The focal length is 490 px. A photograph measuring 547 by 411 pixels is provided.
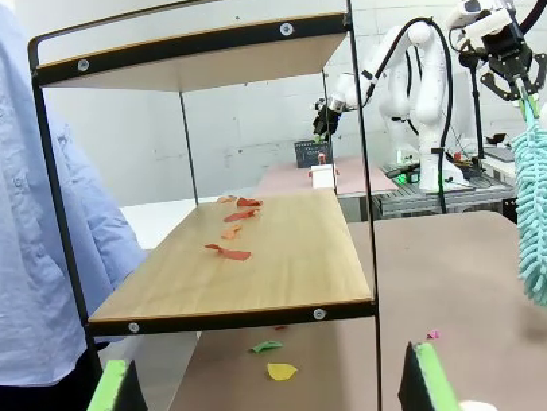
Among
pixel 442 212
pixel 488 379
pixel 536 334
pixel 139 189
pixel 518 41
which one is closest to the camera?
pixel 488 379

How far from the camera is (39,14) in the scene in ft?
6.41

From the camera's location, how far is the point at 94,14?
2607 millimetres

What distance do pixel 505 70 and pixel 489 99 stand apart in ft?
10.32

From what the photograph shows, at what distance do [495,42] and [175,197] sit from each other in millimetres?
3179

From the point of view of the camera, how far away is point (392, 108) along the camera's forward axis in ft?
8.99

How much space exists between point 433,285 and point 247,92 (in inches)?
119.31

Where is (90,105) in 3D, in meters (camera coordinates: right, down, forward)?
(-0.968, -0.539, 2.450)

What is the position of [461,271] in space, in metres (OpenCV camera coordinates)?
(0.306, 0.105, 0.750)

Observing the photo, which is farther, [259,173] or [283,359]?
[259,173]

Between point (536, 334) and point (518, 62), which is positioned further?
point (518, 62)

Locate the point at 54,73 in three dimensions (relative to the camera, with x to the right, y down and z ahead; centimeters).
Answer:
(-13.9, -8.6, 28.4)

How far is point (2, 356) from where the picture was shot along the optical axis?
0.45 metres

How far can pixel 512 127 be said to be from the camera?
11.634 ft

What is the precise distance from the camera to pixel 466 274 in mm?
733

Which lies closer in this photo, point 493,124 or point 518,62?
point 518,62

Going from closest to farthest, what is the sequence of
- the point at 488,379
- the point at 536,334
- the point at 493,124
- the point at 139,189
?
the point at 488,379 → the point at 536,334 → the point at 139,189 → the point at 493,124

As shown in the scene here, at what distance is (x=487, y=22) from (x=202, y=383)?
670 mm

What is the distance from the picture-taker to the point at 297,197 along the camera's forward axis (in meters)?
0.66

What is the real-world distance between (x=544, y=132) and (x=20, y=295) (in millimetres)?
716

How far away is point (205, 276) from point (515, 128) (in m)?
3.80

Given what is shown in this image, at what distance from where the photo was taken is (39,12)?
6.420 ft

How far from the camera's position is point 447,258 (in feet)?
2.67
